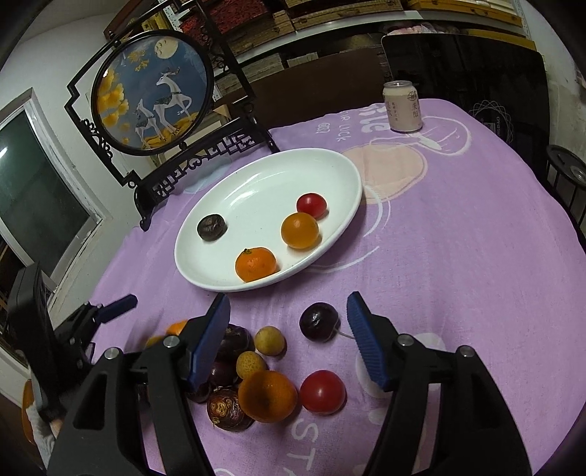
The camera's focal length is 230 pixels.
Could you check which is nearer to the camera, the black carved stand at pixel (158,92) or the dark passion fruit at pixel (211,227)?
dark passion fruit
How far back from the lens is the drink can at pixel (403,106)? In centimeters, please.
29.7
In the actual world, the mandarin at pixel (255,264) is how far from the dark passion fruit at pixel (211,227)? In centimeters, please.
12.6
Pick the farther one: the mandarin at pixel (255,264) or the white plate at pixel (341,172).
white plate
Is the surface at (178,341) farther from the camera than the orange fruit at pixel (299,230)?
no
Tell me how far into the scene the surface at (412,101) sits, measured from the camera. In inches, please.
11.3
